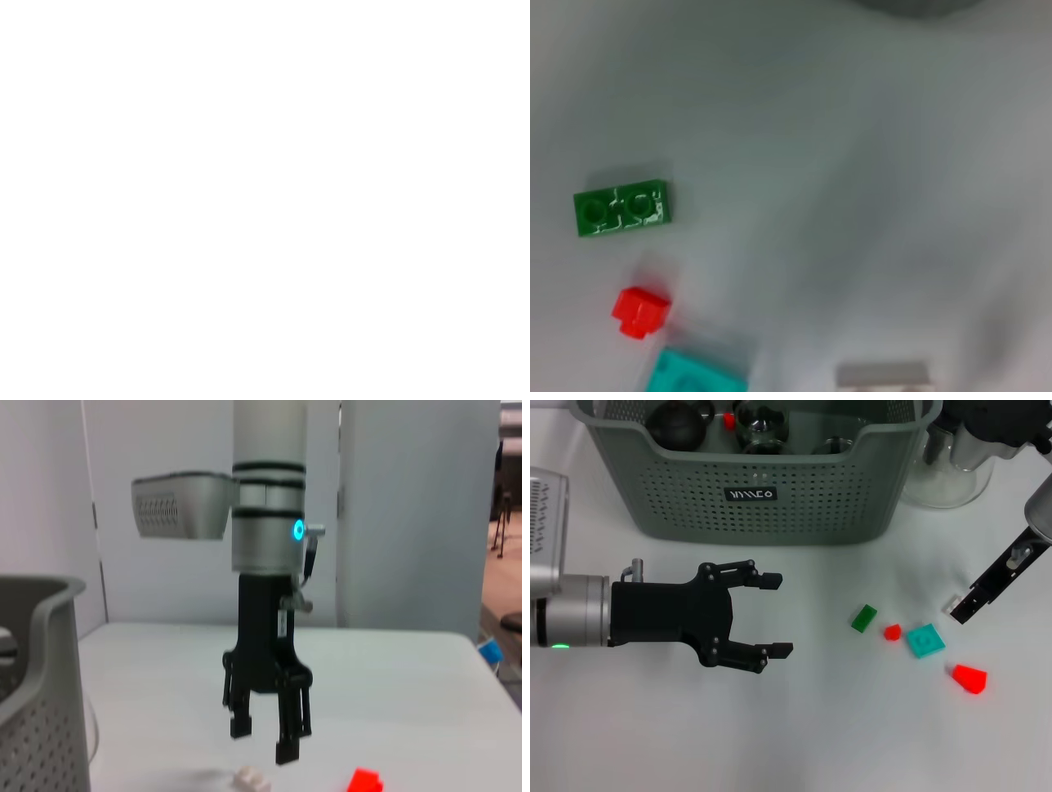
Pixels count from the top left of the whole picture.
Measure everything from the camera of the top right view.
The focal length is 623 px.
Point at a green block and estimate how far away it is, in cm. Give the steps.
Location: (621, 210)
Edge pixels: (576, 215), (670, 199)
Size in pixels = √((670 - 576)² + (215 - 199)²) = 95 px
Physical size ≈ 3.3 cm
Depth = focal length · physical size / size in pixels = 623 · 3.3 / 95 = 21.6 cm
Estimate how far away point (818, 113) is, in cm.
22.3
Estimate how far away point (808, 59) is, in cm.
22.5
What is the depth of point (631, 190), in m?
0.22
